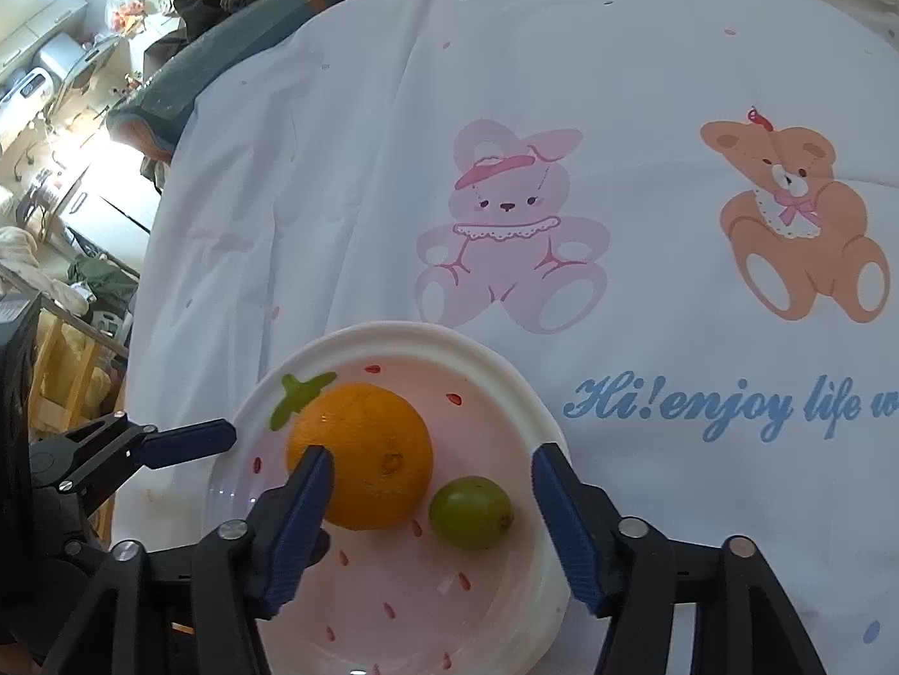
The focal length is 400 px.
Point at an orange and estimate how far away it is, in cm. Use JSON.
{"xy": [375, 435], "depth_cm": 14.5}
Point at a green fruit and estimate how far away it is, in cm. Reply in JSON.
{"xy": [471, 511], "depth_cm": 13.9}
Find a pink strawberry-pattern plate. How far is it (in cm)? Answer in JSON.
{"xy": [407, 632], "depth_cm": 14.5}
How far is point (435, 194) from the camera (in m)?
0.243
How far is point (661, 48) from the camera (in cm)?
19.7
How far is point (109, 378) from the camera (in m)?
1.389
